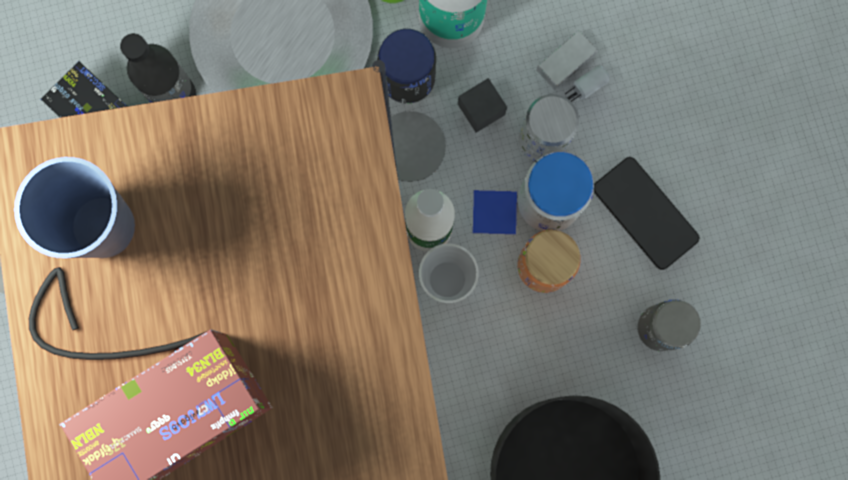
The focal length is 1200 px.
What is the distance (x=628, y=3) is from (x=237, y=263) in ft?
2.872

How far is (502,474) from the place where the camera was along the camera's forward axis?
60.82 inches

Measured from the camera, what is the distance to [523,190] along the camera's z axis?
58.93 inches

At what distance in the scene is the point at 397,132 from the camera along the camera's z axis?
1.601 m

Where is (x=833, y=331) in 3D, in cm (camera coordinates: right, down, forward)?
(53.5, 11.9, 157.3)

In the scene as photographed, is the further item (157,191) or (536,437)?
(536,437)

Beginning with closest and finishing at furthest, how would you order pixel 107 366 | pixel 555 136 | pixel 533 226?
pixel 107 366 < pixel 555 136 < pixel 533 226

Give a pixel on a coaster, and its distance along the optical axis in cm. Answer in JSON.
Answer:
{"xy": [417, 145], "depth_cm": 159.9}

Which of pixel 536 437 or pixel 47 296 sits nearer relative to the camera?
pixel 47 296

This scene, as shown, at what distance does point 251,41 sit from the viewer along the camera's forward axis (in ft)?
5.302

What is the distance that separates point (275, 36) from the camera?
1.617 metres

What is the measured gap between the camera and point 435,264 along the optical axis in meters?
1.566

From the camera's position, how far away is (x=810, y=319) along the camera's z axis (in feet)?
5.166

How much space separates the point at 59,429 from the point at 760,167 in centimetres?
102.2

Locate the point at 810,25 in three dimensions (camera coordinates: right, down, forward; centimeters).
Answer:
(52.1, -28.9, 162.4)

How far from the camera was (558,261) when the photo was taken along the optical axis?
147.5cm

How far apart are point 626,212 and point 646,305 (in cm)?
12.5

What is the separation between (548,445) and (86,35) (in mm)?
821

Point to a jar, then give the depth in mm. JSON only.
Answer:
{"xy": [408, 65], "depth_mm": 1504}
